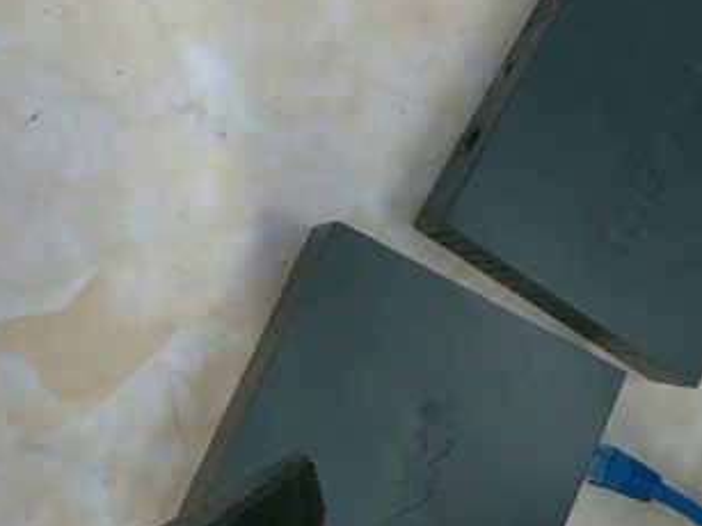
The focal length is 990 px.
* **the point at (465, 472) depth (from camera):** 27.6cm
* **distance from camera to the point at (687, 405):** 32.5cm
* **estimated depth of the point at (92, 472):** 27.6cm
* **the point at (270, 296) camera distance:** 29.0cm
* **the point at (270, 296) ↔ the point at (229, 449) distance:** 4.8cm
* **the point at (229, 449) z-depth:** 26.2cm
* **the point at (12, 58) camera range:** 27.6cm
